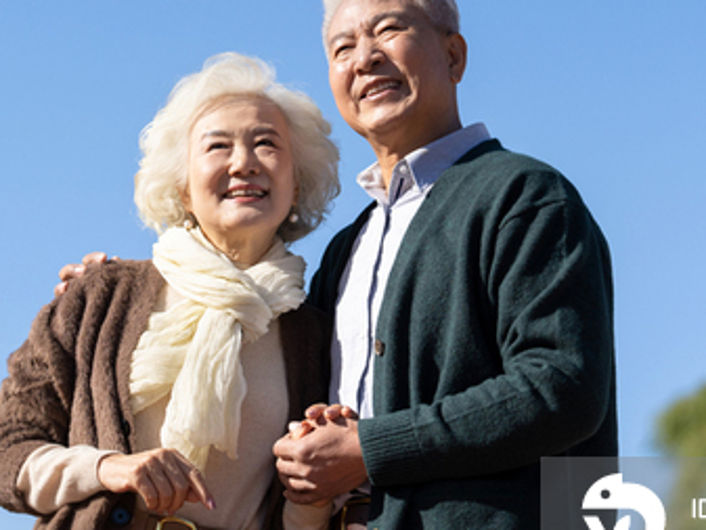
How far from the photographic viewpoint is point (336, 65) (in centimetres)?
359

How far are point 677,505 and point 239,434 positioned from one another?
1478 centimetres

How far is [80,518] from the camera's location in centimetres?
314

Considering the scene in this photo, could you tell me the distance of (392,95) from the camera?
350 cm

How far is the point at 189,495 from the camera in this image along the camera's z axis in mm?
3033

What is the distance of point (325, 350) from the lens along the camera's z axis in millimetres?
3488

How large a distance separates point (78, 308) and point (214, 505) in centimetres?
61

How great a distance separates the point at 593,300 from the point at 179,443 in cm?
94

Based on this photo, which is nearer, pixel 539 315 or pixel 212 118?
pixel 539 315

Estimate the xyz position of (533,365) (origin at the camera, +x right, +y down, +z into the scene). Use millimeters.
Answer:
(350, 196, 2904)

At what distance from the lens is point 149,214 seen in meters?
3.71

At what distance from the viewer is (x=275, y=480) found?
3.31 m

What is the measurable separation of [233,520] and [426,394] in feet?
1.75

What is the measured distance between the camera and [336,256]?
3713 mm

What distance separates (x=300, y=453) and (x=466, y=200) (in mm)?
666

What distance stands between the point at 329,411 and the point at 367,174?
773 millimetres

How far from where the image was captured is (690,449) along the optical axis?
20.7 m

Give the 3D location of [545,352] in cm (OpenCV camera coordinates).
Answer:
(38, 17, 292)

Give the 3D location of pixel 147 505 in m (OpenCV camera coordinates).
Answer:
(-0.42, 0.49, 2.97)

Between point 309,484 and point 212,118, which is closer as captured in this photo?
point 309,484
